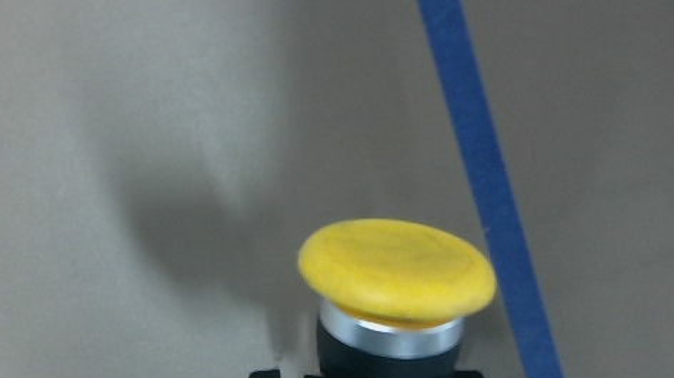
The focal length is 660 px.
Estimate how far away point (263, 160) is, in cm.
17.2
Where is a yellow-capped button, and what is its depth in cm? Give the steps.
Location: (404, 274)
Endpoints: (300, 253), (494, 292)
Size in pixels = √((494 − 300)² + (292 − 253)²) = 198 px
Actual size ≈ 4.0 cm
Distance = focal length × actual size ÷ size in pixels = 660 × 4.0 ÷ 198 = 13.3 cm
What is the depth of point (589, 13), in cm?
16.4
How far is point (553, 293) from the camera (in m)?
0.180
